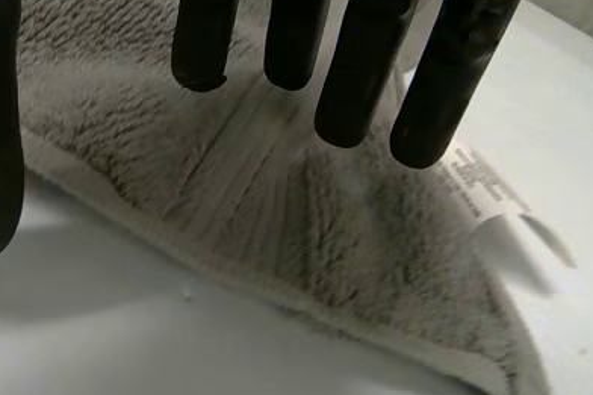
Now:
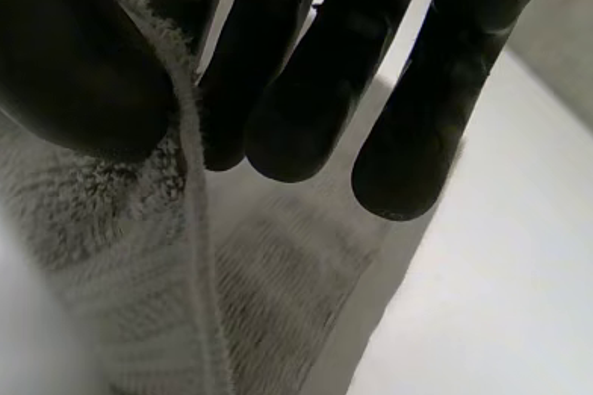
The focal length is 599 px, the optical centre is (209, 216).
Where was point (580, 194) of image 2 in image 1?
out of view
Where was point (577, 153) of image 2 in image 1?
out of view
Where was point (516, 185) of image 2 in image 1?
out of view
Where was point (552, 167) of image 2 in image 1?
out of view
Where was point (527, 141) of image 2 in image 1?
out of view
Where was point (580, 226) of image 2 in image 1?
out of view
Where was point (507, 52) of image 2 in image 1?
out of view
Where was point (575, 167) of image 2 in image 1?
out of view
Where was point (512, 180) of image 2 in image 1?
out of view
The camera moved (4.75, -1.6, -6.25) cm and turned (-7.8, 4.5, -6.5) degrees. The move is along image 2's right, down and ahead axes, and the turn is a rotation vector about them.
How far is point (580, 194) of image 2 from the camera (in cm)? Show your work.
Same point in image 1: out of view, so can't triangulate
Depth by eye ≈ 52.5 cm
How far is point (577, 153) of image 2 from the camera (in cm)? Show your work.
Same point in image 1: out of view, so can't triangulate
Depth by eye ≈ 56.5 cm
